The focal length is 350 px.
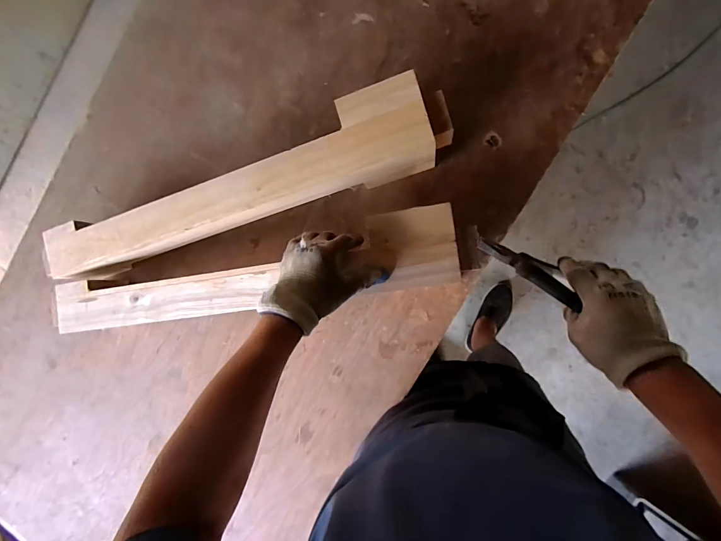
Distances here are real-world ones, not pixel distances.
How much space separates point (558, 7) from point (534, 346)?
1.00 m

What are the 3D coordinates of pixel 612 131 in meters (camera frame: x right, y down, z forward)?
(0.840, -0.464, 1.181)

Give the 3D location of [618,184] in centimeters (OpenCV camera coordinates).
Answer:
(86.0, -28.8, 118.3)

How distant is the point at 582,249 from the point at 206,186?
117.8 cm

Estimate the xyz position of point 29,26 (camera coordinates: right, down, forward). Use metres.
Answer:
(-1.402, -1.033, 1.497)

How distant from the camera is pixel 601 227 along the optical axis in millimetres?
1178

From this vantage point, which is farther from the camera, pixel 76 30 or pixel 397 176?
pixel 76 30

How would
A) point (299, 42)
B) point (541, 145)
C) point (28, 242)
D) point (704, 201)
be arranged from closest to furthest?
point (541, 145) → point (299, 42) → point (28, 242) → point (704, 201)

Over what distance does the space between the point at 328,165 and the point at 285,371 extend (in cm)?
36.9

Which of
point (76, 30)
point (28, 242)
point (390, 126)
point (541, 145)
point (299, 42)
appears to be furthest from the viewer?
point (76, 30)

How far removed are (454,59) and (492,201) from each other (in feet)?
0.80

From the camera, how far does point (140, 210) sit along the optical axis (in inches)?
22.47

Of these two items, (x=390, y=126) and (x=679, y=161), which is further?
(x=679, y=161)

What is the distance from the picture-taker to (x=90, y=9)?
1.63 m

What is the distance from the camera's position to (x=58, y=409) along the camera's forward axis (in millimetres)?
727

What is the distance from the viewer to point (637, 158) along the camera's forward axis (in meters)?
1.17

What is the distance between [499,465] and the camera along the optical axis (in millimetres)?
300

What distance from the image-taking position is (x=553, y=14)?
21.83 inches

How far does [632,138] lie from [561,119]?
0.87m

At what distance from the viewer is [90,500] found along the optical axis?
2.262 feet

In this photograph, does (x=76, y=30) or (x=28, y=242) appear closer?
(x=28, y=242)

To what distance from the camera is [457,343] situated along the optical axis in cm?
128.5

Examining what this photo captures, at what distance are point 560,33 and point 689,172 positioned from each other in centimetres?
92.4
